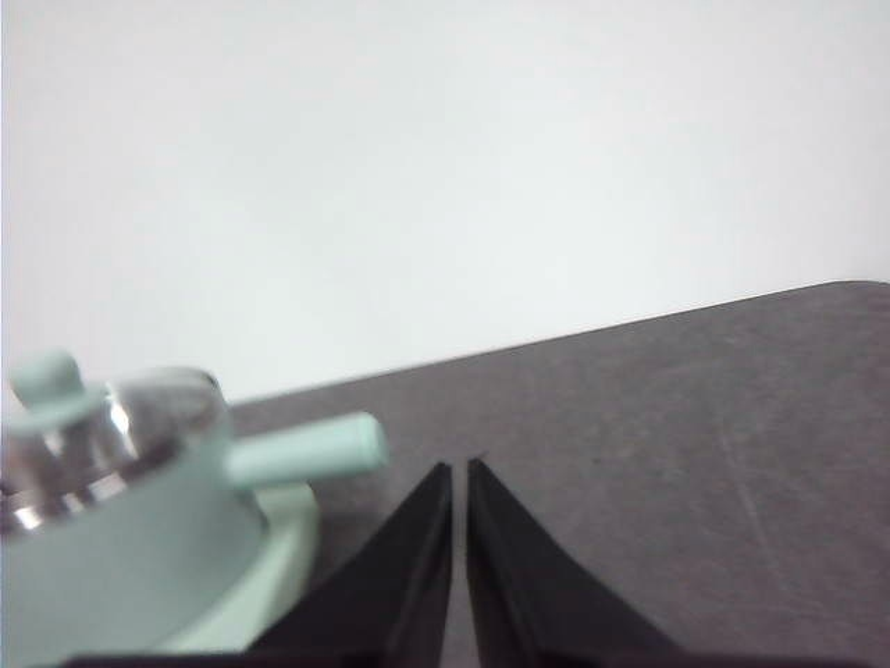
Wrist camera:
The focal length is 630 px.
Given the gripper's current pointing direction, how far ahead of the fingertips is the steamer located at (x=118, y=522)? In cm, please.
The remaining forward travel before the fingers are even with the steamer located at (x=118, y=522) is 13.0cm.
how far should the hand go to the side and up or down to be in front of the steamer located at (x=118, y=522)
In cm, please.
The sideways and vertical offset from the gripper's axis to the steamer located at (x=118, y=522) is 15.3cm to the left and 11.1cm down.
